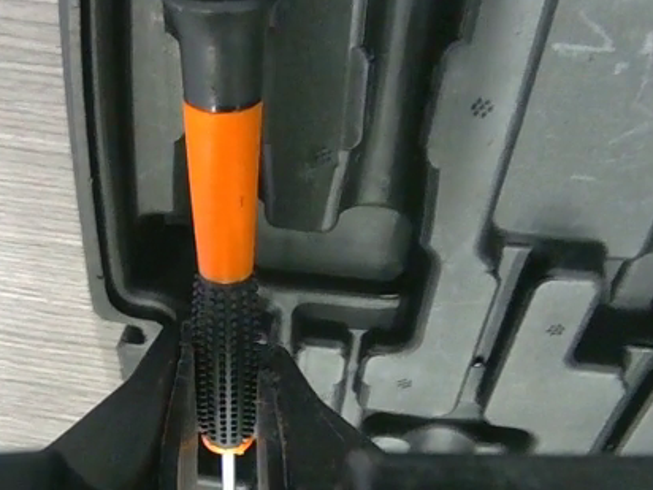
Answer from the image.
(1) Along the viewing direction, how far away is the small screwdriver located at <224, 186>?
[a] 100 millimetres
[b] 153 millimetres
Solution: [a]
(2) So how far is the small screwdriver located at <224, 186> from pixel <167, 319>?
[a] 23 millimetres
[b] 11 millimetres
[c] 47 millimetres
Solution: [c]
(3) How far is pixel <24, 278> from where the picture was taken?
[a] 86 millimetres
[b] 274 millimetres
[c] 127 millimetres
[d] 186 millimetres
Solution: [d]
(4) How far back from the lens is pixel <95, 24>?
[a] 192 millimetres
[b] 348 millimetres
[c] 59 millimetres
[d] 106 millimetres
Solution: [d]
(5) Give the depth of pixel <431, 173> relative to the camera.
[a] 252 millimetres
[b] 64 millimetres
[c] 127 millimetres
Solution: [c]
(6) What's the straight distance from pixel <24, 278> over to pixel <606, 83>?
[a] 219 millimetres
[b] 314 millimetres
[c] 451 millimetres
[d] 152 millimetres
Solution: [d]
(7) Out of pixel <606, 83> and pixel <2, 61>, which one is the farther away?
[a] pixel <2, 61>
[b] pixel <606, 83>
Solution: [a]
